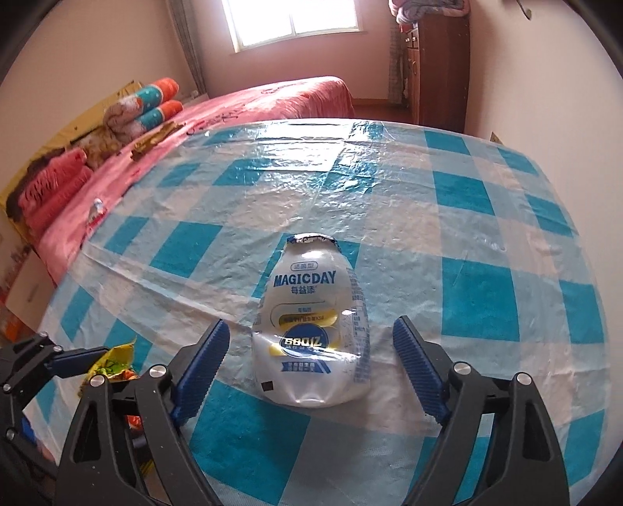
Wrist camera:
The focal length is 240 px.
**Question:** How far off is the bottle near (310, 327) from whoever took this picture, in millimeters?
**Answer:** Approximately 92 mm.

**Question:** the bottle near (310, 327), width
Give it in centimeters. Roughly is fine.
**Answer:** Approximately 5 cm.

